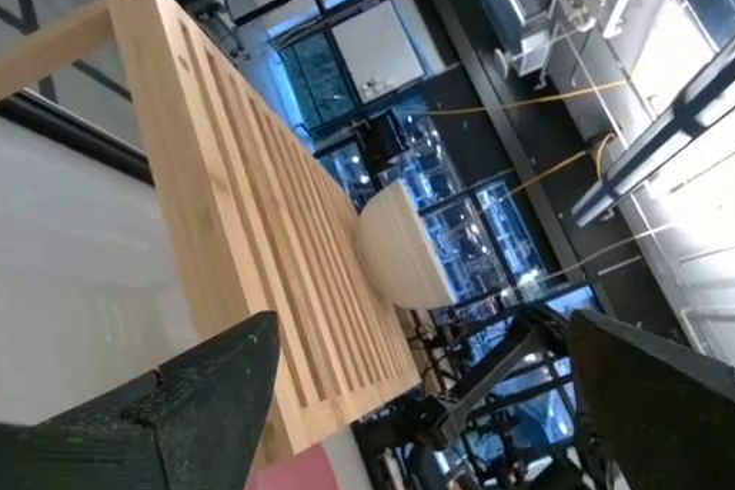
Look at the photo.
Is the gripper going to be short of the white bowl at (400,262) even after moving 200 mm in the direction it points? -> Yes
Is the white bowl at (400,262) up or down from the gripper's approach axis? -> Down
